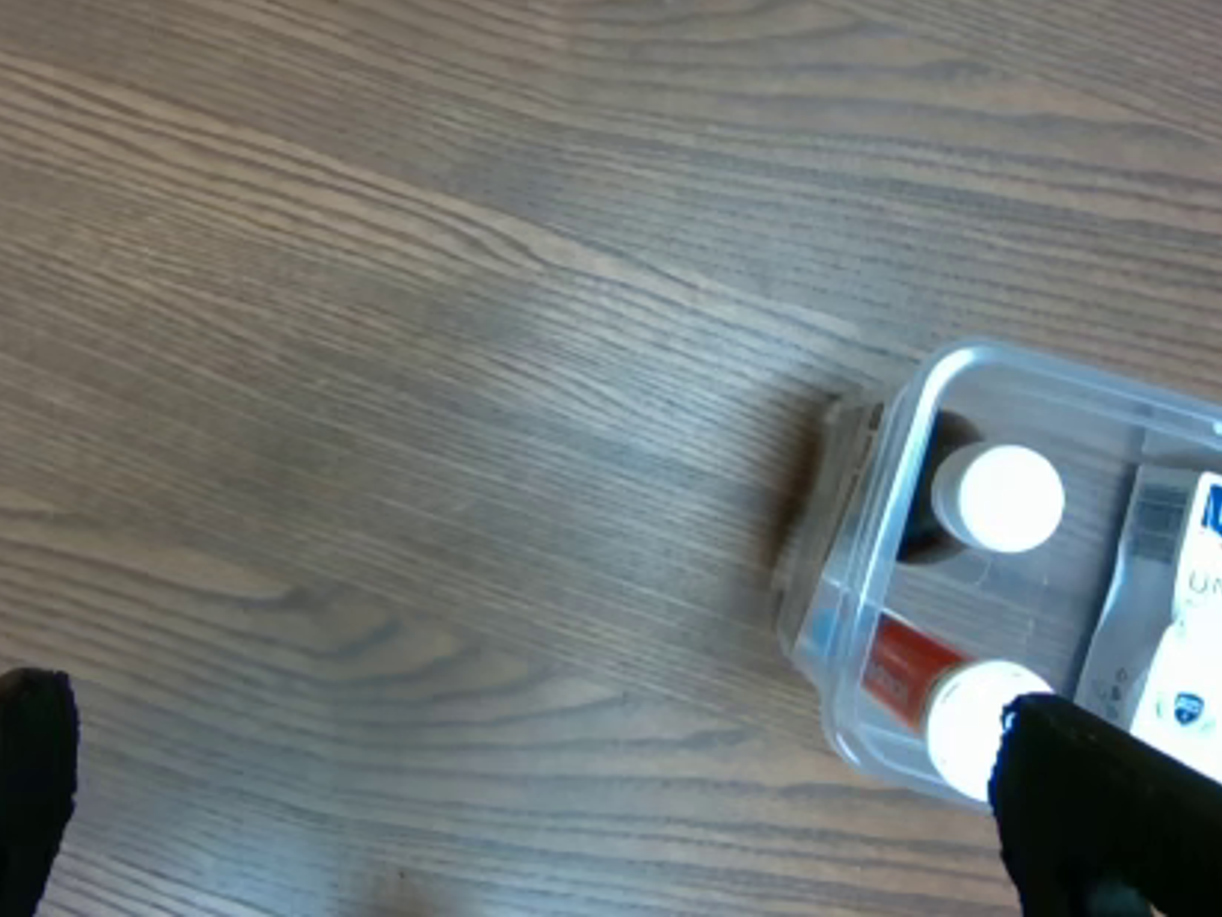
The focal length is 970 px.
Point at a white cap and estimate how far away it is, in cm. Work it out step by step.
Position in the image: (998, 500)
Opposite edges: (931, 491), (1064, 504)
Size in pixels = sqrt((1064 - 931)^2 + (504 - 491)^2) = 134 px
Real size ≈ 3.7 cm
Distance = focal length * real size / size in pixels = 970 * 3.7 / 134 = 26.8 cm
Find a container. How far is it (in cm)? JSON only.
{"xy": [1018, 606], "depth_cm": 37.6}
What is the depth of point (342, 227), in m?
0.37
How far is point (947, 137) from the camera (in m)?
0.38
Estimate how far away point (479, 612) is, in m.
0.37
